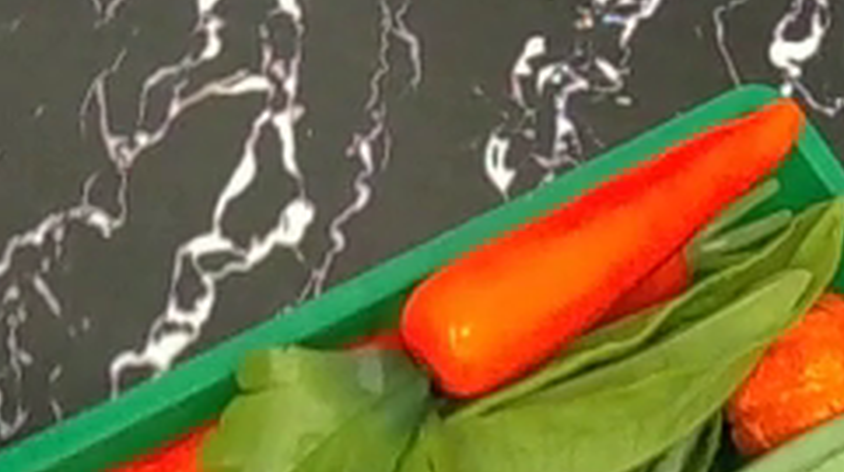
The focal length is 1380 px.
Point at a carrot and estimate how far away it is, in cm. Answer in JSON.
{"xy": [513, 298], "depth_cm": 46.2}
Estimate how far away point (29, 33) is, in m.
0.551
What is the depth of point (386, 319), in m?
0.480
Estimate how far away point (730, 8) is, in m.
0.623
